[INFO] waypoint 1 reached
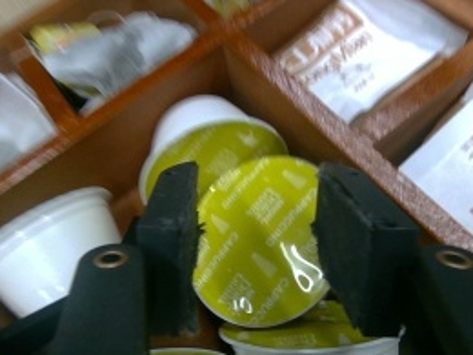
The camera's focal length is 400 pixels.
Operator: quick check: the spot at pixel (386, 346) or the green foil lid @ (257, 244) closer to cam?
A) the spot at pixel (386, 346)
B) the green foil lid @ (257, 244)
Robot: A) the spot at pixel (386, 346)
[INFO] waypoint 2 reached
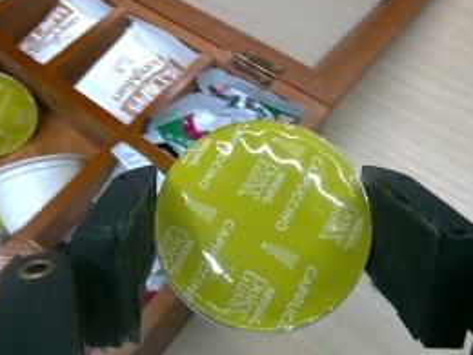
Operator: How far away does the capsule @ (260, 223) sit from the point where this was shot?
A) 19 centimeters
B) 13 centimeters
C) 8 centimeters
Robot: C) 8 centimeters
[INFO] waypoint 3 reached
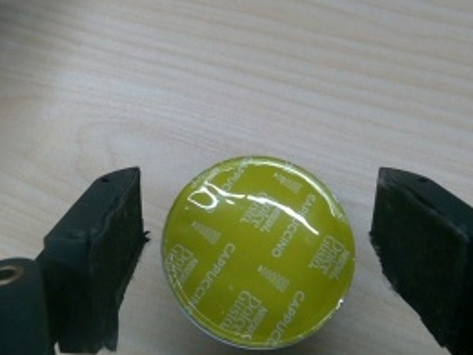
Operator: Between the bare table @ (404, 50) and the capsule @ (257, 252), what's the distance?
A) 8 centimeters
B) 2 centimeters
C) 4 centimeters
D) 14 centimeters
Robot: D) 14 centimeters
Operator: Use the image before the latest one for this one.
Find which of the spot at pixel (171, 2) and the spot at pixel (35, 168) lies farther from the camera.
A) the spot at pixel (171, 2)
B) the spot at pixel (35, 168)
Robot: A) the spot at pixel (171, 2)
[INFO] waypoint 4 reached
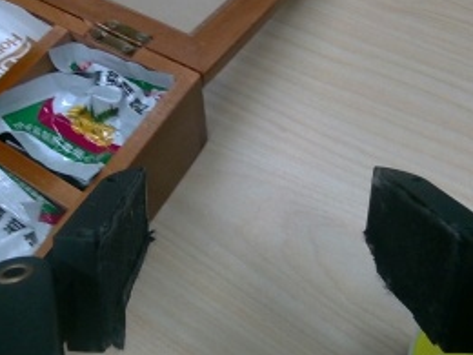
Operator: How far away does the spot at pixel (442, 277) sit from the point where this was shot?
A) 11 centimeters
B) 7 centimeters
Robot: B) 7 centimeters
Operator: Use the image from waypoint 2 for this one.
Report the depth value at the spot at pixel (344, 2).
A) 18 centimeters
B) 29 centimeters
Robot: B) 29 centimeters
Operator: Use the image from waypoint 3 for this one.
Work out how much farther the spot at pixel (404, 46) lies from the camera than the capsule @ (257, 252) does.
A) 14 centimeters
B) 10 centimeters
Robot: B) 10 centimeters
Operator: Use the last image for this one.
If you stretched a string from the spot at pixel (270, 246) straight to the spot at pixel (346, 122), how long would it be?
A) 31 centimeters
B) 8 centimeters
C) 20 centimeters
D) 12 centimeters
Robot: B) 8 centimeters
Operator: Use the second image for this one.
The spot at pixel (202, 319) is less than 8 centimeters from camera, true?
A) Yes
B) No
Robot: B) No
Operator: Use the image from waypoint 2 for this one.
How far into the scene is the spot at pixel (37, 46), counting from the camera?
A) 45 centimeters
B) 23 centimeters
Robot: B) 23 centimeters
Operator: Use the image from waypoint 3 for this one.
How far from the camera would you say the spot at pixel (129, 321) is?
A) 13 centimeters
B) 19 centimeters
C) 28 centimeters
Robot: A) 13 centimeters
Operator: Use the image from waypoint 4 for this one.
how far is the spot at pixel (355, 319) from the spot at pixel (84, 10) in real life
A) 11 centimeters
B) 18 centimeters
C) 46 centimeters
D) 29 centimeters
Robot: B) 18 centimeters
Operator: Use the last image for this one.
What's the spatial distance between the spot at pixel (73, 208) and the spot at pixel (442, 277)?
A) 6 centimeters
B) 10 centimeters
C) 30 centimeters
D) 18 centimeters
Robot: B) 10 centimeters
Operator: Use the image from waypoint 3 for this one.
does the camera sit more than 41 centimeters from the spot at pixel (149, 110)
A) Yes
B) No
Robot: B) No
